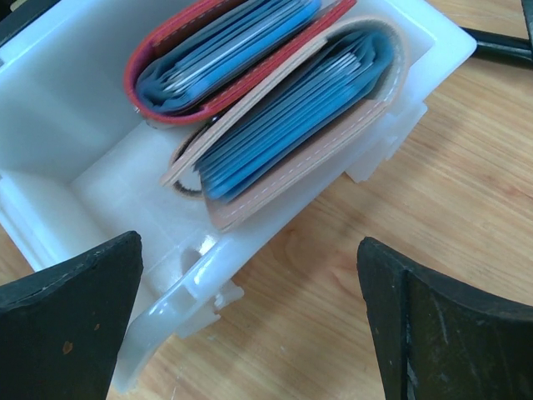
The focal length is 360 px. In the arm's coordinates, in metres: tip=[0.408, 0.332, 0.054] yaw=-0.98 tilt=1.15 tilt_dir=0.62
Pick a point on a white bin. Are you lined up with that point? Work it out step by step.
White bin: pixel (69, 156)
Going straight down, the gripper lands at: (249, 241)
Gap right in the image ≈ -0.093 m
Gap up in the image ≈ 0.045 m
Image right, in the arm's axes = (cos(yaw), sin(yaw)) = (cos(-0.98), sin(-0.98)) = (0.557, -0.830)
Image up, in the arm's axes = (-sin(yaw), cos(yaw)) = (0.830, 0.557)
Move = gap right × image right + gap up × image up = -0.093 × (0.557, -0.830) + 0.045 × (0.830, 0.557) = (-0.014, 0.102) m
Target = tip + move = (0.408, 0.332) + (-0.014, 0.102) = (0.394, 0.434) m
Distance to move = √((-0.014)² + 0.102²) = 0.103 m
Lined up (within 0.02 m)? 0.103 ≥ 0.02, so no
